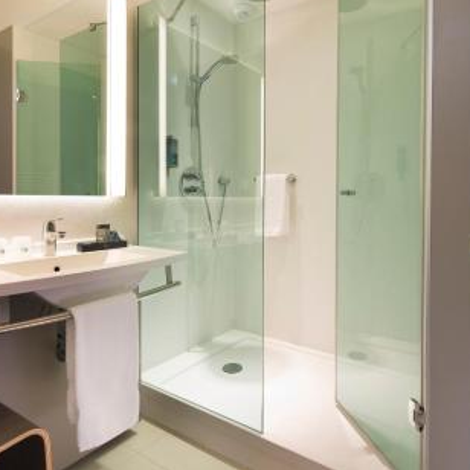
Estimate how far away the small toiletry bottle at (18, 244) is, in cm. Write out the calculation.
Endpoints: (8, 246), (33, 246)
Actual size ~ 9.6 cm
Size in pixels = 33 - 8 = 25 px
Focal length ~ 350 px
Distance from the camera = focal length * actual size / size in pixels = 350 * 9.6 / 25 = 134.4 cm
